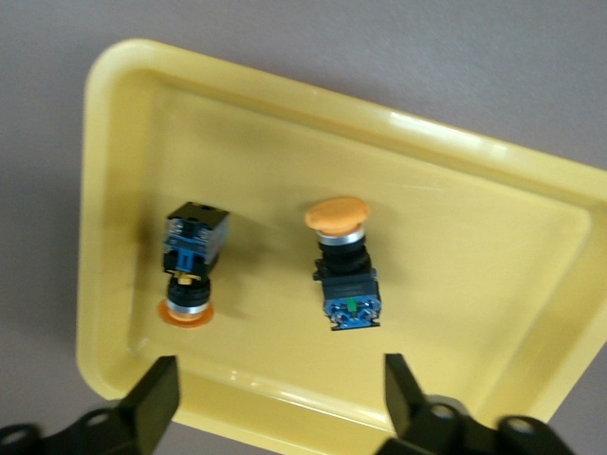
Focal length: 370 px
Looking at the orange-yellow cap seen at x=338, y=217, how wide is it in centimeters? 3.5 centimeters
